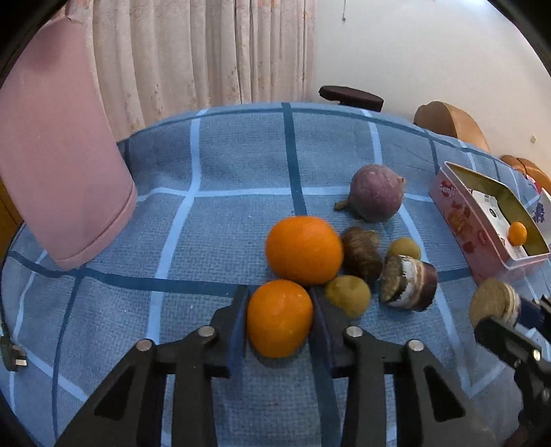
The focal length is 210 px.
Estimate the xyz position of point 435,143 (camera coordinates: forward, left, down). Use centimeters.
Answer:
(22.4, -23.3, -13.7)

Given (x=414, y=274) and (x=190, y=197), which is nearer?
(x=414, y=274)

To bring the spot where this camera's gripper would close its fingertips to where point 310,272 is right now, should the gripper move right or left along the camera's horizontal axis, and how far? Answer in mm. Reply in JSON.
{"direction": "right", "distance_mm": 18}

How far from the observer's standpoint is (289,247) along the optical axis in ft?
0.383

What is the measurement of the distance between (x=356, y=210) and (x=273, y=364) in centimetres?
13.4

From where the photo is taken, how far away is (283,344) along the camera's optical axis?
0.093 m

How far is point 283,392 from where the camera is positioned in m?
0.091

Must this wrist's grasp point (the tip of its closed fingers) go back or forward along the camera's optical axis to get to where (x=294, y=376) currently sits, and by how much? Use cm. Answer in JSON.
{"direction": "back", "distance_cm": 3.3}

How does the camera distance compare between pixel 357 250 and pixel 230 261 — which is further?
pixel 230 261

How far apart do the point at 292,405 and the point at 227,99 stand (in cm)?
131.6

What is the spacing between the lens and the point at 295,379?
0.097 meters

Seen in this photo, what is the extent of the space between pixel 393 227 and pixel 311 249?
0.353 feet

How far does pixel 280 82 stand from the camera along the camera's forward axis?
4.874 feet

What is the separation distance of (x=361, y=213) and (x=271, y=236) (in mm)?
85

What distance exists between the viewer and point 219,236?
16.2cm

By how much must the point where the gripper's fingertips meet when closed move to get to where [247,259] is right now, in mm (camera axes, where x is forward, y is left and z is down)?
(19, 21, -19)

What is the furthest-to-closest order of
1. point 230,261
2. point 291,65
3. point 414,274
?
point 291,65
point 230,261
point 414,274

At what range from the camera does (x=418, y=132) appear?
0.223 metres

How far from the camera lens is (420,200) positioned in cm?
20.6

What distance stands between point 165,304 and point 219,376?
80 mm

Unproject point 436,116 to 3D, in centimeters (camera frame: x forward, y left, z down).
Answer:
(100.5, -114.3, -86.7)

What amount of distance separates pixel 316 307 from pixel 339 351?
32mm

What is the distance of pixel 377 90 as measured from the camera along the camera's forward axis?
1737mm

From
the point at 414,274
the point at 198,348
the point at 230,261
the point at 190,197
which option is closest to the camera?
the point at 198,348

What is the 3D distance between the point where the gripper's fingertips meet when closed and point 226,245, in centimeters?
5.4

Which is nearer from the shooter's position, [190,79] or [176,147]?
[176,147]

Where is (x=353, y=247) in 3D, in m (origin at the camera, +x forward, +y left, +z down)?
(0.127, -0.048, 0.007)
